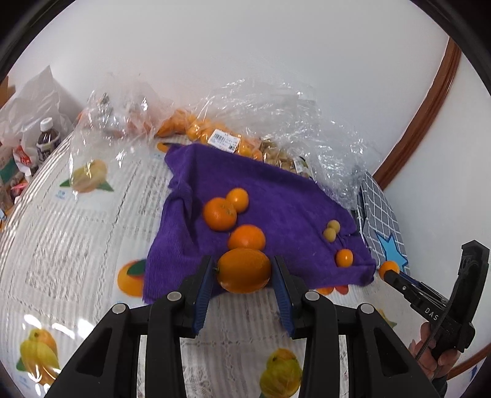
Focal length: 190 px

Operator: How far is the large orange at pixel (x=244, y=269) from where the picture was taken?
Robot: 11.1 cm.
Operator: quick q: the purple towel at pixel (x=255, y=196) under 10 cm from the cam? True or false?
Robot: False.
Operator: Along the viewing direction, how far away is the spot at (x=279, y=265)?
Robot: 10.4 cm.
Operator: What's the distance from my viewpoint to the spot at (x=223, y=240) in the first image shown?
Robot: 22.7 cm.
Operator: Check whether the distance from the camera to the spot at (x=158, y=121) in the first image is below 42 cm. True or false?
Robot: True.
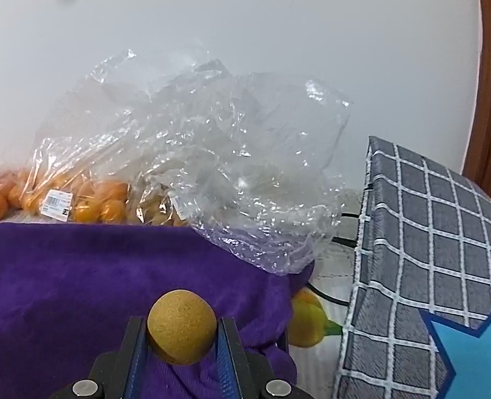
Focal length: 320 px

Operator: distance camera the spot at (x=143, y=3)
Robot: 36.8 cm.
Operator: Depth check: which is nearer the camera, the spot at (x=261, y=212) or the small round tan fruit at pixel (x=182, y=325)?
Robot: The small round tan fruit at pixel (x=182, y=325).
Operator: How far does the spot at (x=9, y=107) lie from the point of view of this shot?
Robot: 41.3 cm.
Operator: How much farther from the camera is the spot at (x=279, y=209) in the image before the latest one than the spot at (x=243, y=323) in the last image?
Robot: 7.1 cm.
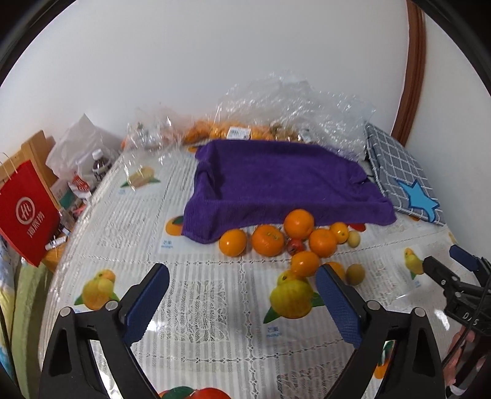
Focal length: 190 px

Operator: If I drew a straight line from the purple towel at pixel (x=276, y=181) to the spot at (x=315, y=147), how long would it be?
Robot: 16.0 cm.
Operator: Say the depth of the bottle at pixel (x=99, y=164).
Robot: 38.3 cm.
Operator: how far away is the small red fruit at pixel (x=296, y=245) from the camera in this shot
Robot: 22.9 cm.
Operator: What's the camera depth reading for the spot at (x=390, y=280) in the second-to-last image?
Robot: 26.1 cm.
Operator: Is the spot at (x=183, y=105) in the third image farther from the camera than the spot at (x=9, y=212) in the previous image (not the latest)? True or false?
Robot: True.
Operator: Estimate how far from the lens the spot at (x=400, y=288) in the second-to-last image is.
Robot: 26.2 cm.
